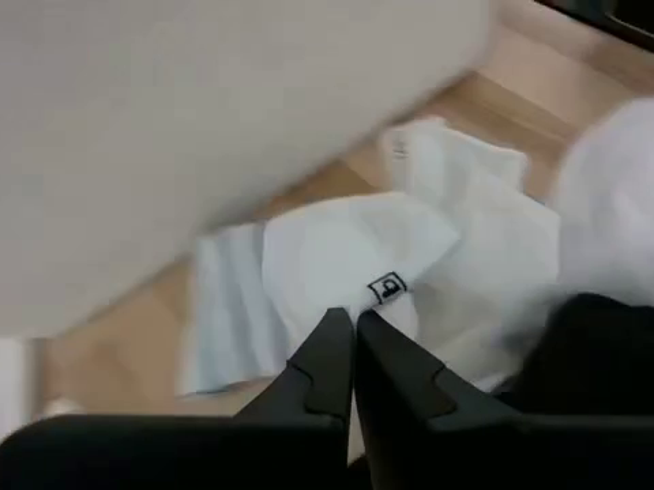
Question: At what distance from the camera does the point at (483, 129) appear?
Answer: Around 24 cm.

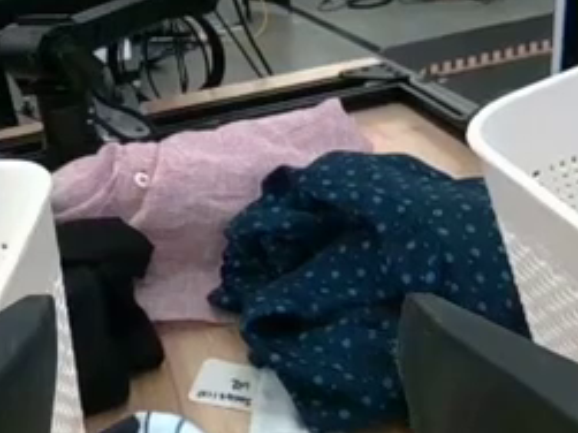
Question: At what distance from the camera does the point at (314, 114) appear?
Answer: Around 63 cm.

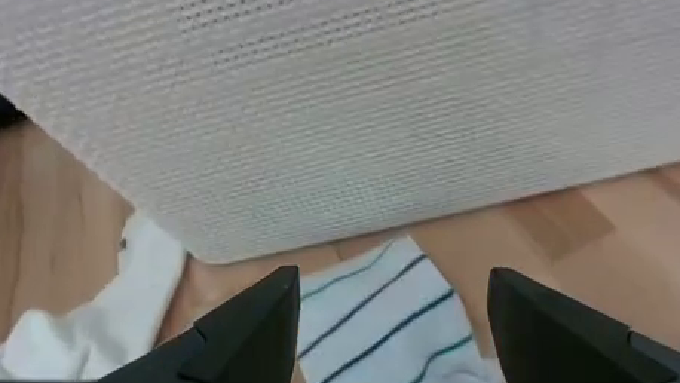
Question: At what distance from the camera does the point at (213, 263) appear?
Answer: Around 28 cm.

